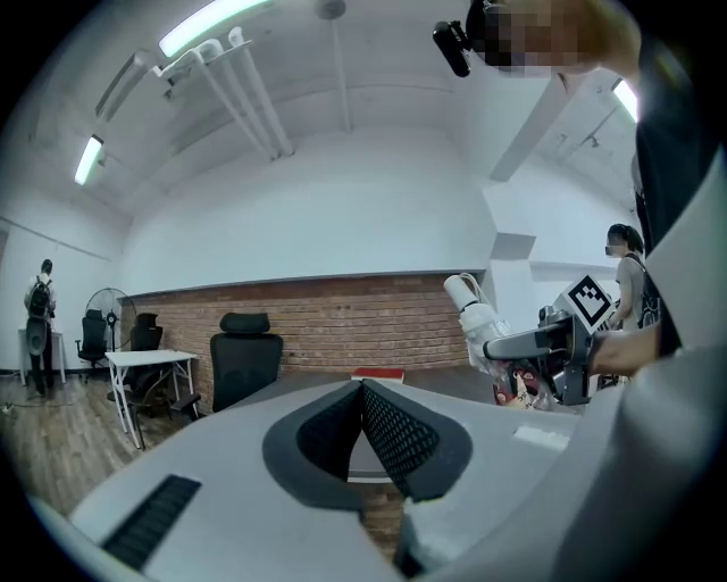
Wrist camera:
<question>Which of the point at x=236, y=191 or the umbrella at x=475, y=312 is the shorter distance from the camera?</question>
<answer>the umbrella at x=475, y=312</answer>
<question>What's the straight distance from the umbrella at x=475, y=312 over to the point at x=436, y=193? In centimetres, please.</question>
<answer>146.6 centimetres</answer>
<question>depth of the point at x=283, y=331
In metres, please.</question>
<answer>1.338 metres</answer>
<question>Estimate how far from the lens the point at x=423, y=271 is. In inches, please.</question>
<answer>48.2 inches</answer>
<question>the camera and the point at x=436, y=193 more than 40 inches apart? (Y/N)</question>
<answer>Y</answer>
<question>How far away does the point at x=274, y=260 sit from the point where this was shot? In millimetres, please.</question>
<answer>1304 millimetres</answer>
